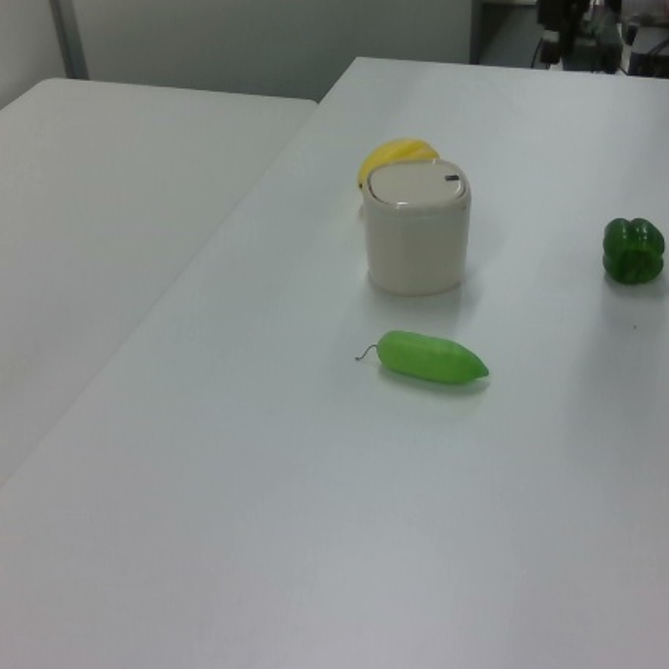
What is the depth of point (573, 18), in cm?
108.6
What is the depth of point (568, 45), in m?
1.100
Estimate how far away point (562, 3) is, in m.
1.008
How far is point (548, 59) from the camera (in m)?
1.064
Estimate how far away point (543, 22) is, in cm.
103.2
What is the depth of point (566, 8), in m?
1.034
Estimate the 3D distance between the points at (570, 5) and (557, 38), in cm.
3.6
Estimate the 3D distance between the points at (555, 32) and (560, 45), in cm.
1.7
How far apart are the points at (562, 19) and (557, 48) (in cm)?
4.0
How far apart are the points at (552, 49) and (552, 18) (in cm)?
3.9
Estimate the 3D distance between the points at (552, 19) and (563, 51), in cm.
8.8
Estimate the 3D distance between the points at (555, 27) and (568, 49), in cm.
8.0
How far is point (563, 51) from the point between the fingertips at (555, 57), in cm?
2.2
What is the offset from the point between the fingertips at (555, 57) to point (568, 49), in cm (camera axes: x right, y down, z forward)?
1.7, -1.2, 1.0
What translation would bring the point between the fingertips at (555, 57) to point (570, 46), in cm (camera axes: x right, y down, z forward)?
1.8, -1.5, 0.8
